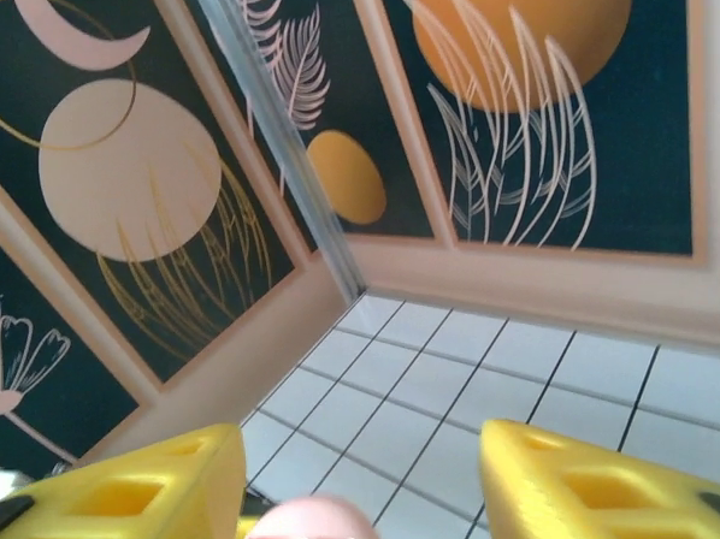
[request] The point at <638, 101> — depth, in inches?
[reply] 18.6 inches
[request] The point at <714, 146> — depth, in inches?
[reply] 18.0 inches
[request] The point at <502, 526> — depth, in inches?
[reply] 3.2 inches
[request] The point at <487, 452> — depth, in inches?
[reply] 3.5 inches
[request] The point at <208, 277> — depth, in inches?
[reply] 30.4 inches
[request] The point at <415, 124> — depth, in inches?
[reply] 26.0 inches
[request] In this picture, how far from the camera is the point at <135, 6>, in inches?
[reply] 25.5 inches
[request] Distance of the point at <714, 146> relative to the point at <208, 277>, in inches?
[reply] 26.7 inches
